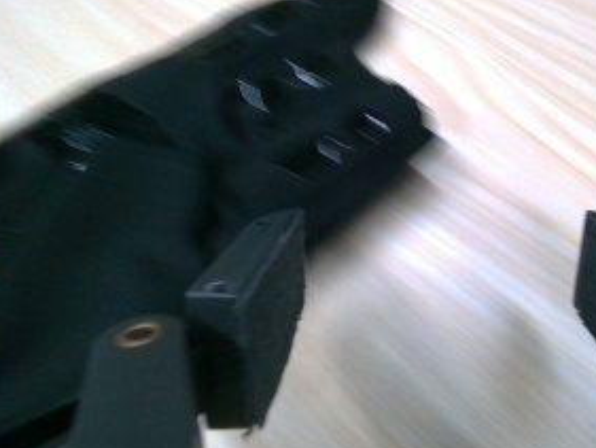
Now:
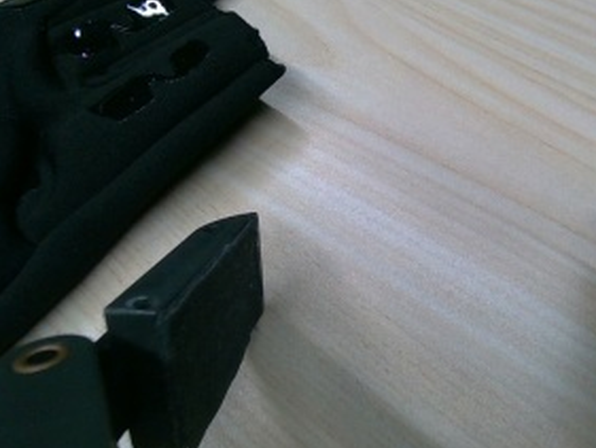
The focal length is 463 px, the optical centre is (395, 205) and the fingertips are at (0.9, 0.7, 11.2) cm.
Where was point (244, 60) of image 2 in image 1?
[402, 126]
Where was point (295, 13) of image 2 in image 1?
[431, 76]
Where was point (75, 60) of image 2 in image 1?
[253, 113]
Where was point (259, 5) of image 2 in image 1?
[399, 64]
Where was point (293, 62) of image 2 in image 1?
[436, 126]
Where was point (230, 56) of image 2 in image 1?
[393, 123]
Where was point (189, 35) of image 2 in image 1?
[358, 100]
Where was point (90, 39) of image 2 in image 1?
[267, 94]
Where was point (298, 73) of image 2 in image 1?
[441, 138]
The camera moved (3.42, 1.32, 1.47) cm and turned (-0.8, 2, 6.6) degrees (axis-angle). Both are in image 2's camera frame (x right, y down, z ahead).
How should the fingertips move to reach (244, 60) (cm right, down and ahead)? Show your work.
In image 1: (402, 126)
Lens distortion: small
Without the rotation = (402, 126) rotated by (0.8, -2, -6.6) degrees = (376, 120)
Shift in x = 376 - 244 = 132 px
Pixels from centre = 376 - 395 = -19 px
Depth = (focal length * move right - pixels from centre * move ahead) / shift = (463 * 3.42 - (-19) * 1.47) / 132 = (1583.46 - (-27.93)) / 132 = 1611.39 / 132 = 12.2 cm
Right of the camera = (x - centre x) * depth / focal length = (244 - 395) * 12.2 / 463 = -4.0 cm
Down from the camera = (y - centre y) * depth / focal length = (60 - 205) * 12.2 / 463 = -3.8 cm
Offset = (right, down, depth) - fingertips = (-4.0, -3.8, 12.2) - (0.9, 0.7, 11.2) = (-4.9, -4.5, 1.0) cm
Would closing now pinch that exact spot? no
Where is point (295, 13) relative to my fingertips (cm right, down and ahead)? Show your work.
In image 1: (431, 76)
Lens distortion: small
Without the rotation = (431, 76) rotated by (0.8, -2, -6.6) degrees = (399, 67)
Shift in x = 399 - 295 = 104 px
Pixels from centre = 399 - 395 = 4 px
Depth = (focal length * move right - pixels from centre * move ahead) / shift = (463 * 3.42 - 4 * 1.47) / 104 = (1583.46 - 5.88) / 104 = 1577.58 / 104 = 15.2 cm
Right of the camera = (x - centre x) * depth / focal length = (295 - 395) * 15.2 / 463 = -3.3 cm
Down from the camera = (y - centre y) * depth / focal length = (13 - 205) * 15.2 / 463 = -6.3 cm
Offset = (right, down, depth) - fingertips = (-3.3, -6.3, 15.2) - (0.9, 0.7, 11.2) = (-4.2, -7.0, 4.0) cm
Would closing now pinch that exact spot? no
